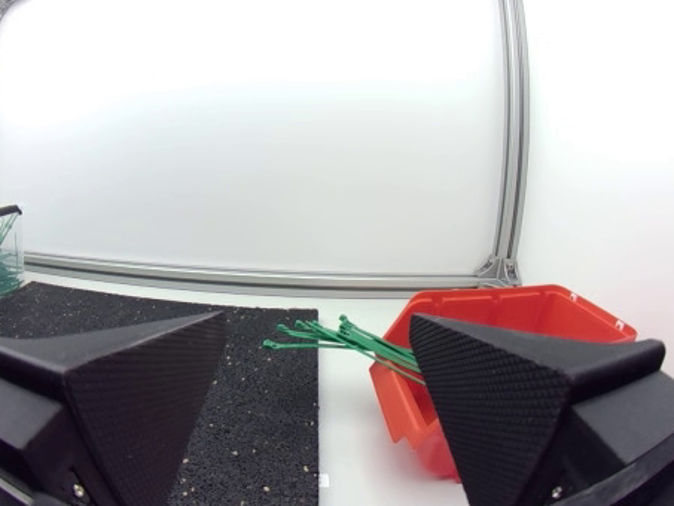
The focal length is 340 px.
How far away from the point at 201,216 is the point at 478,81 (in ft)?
1.98

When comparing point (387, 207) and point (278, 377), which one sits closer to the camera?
point (278, 377)

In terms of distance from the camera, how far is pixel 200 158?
0.58 metres

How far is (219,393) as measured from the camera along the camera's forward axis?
0.32 meters

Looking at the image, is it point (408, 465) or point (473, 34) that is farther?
point (473, 34)

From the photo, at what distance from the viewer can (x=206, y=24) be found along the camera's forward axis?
1.639 ft

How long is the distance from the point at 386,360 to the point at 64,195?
0.74m

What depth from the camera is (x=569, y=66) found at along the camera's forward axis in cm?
39.5

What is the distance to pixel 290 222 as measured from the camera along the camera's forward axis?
2.041 feet

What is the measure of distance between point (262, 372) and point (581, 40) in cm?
66.1

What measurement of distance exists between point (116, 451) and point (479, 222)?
0.69 meters

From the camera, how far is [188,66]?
522mm

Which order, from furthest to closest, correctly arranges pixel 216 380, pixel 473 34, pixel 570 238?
pixel 473 34 → pixel 570 238 → pixel 216 380

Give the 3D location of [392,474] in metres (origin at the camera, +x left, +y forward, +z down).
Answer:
(-0.049, 0.244, 0.190)

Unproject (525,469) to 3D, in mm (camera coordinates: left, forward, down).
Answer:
(-37, 49, 43)

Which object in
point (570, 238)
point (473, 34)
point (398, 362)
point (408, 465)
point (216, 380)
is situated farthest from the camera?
point (473, 34)

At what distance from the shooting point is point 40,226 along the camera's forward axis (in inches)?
23.11

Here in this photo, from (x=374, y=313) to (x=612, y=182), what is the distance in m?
0.43

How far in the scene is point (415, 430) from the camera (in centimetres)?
21.3

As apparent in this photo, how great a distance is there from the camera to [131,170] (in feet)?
1.88

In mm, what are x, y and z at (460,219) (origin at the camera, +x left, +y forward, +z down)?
(-245, 638, -64)

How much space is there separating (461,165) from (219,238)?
489mm

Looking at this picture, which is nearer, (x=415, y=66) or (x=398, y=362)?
(x=398, y=362)
